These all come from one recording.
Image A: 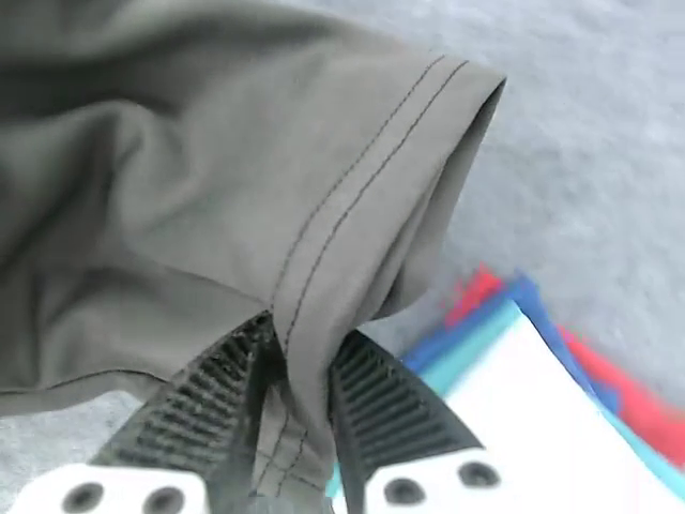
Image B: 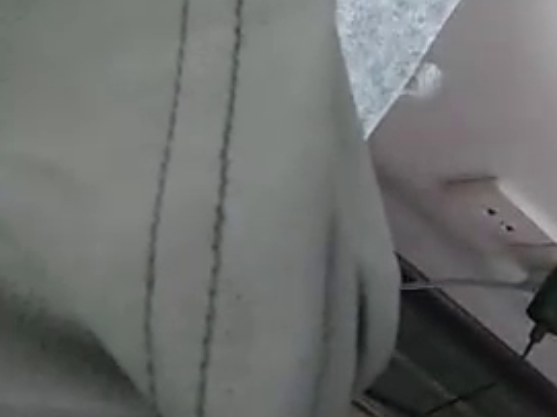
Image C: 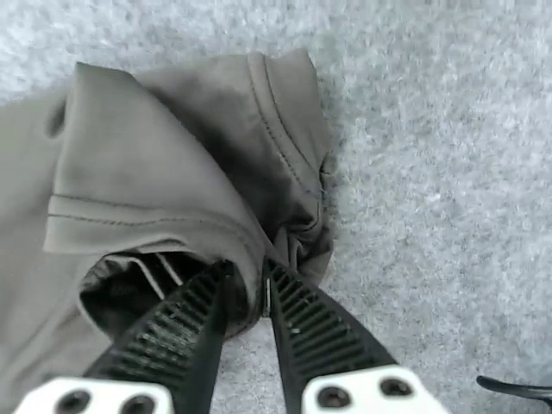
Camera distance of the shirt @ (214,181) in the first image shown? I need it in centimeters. 17.7 centimeters
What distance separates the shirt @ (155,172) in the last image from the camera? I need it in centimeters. 14.3 centimeters
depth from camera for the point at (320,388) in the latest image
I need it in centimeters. 7.1 centimeters
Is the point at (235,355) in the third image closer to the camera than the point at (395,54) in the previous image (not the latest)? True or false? True
